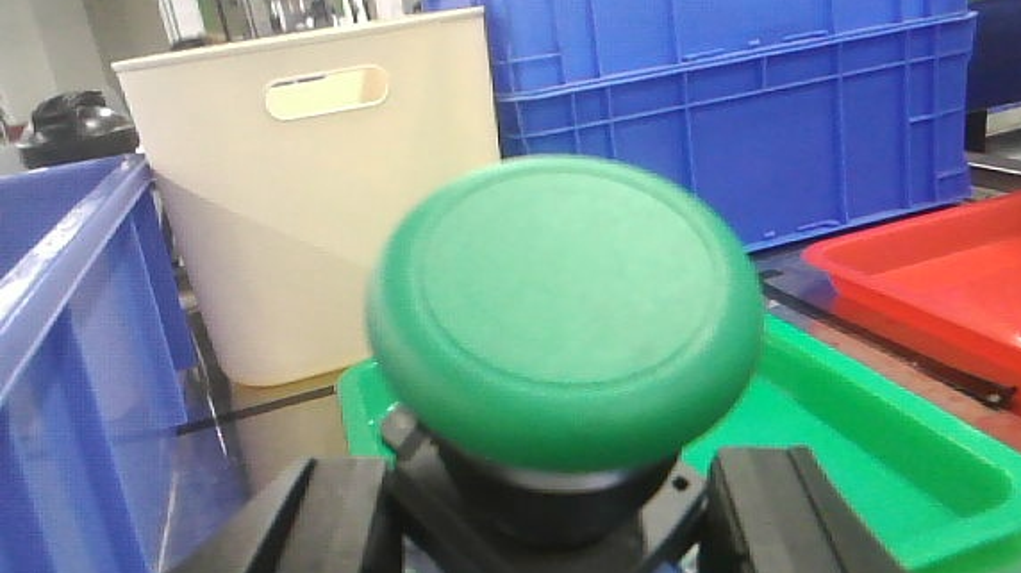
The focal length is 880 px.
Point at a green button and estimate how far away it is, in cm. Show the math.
Location: (564, 307)
Opposite edges: (368, 314), (761, 314)
Apparent size = 761 - 368 = 393 px
Actual size ≈ 4.0 cm
Depth = focal length · actual size / apparent size = 880 · 4.0 / 393 = 9.0 cm
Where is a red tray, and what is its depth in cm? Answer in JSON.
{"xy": [1018, 290], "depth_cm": 59.5}
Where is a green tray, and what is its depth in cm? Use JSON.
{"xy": [934, 486], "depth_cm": 38.8}
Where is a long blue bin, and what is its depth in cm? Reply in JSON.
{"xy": [116, 390], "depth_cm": 42.3}
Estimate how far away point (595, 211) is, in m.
0.097
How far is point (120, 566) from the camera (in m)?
0.368
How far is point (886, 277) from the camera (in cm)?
64.8
